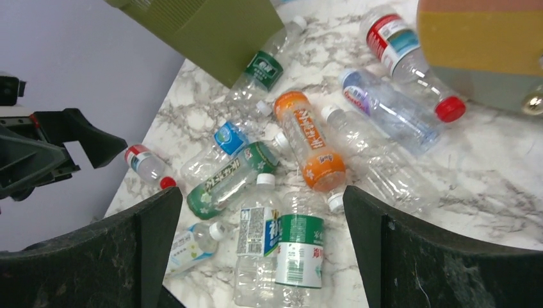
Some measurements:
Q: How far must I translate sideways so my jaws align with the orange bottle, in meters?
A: 0.074 meters right
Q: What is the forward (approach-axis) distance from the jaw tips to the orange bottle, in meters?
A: 0.167 meters
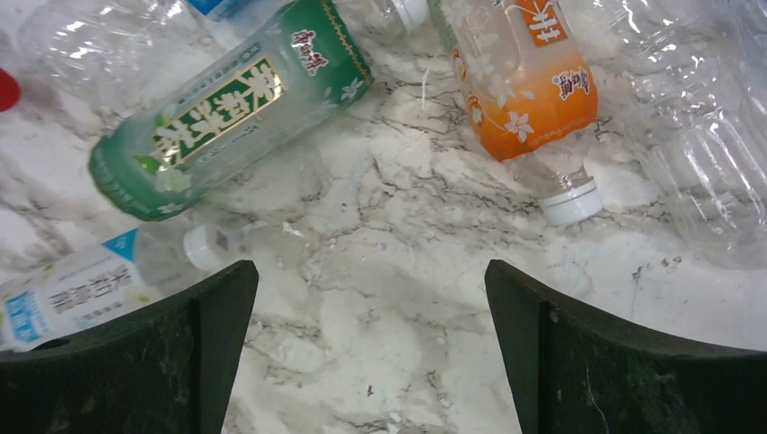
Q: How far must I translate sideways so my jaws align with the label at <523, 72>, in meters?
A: 0.072 meters right
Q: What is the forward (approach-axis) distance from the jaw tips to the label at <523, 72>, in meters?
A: 0.089 meters
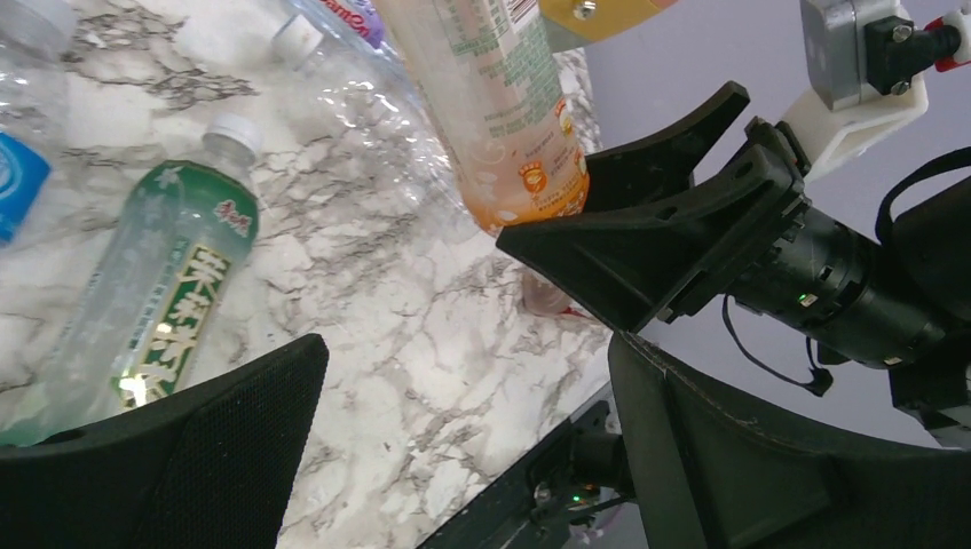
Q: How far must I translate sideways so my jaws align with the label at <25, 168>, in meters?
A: 0.190 meters left
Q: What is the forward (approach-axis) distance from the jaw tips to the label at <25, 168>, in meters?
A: 0.092 meters
